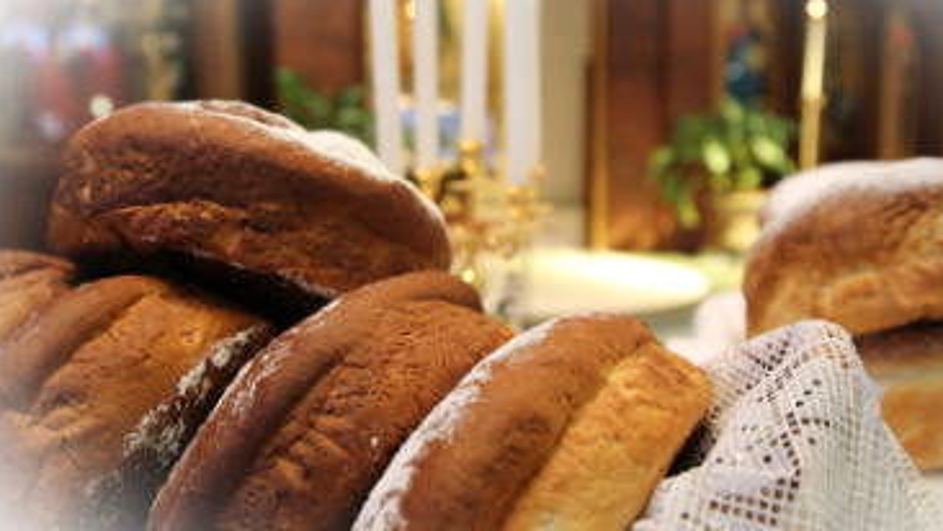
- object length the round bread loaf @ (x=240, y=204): 162 mm
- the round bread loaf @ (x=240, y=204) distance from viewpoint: 350 mm
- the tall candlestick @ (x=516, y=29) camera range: 580 mm
